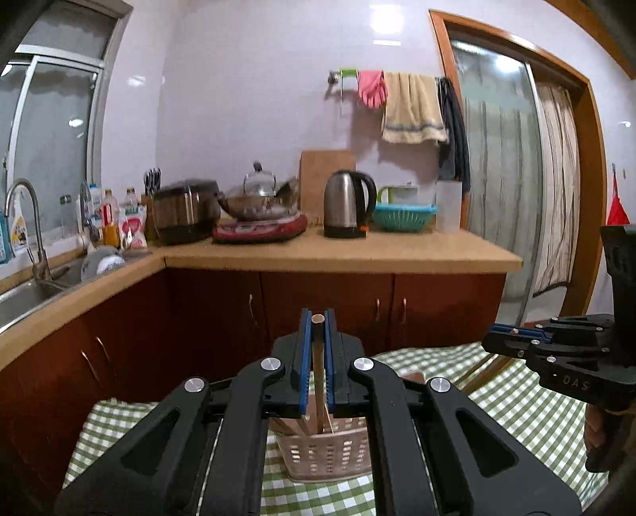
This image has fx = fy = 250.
Of point column 432, row 182 and point column 369, row 94, the one with the larger depth is point column 432, row 182.
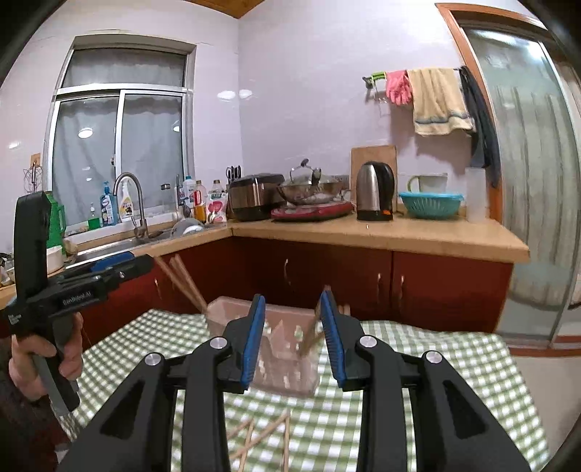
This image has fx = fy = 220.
Of point column 277, row 132 and point column 400, row 86, the one with the larger depth is point column 277, row 132.
